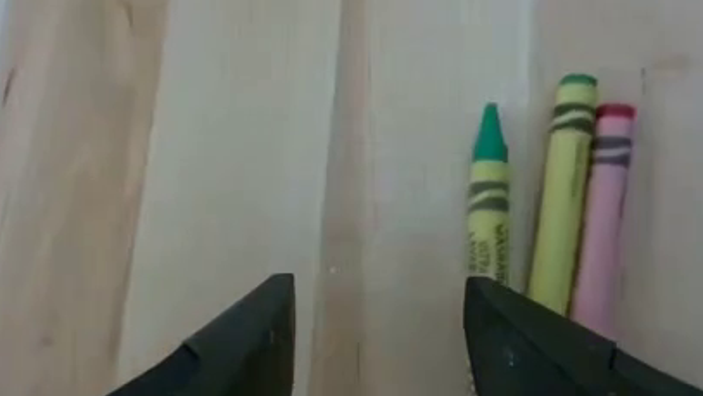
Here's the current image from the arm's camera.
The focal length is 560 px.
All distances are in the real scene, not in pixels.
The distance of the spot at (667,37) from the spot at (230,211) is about 11.1 cm.
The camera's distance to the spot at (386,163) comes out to 13.1 cm.
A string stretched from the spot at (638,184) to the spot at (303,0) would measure 9.0 cm.
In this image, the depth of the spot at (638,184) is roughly 12.9 cm.
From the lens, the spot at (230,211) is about 13.0 cm away.
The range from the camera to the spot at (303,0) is 13.8 cm.
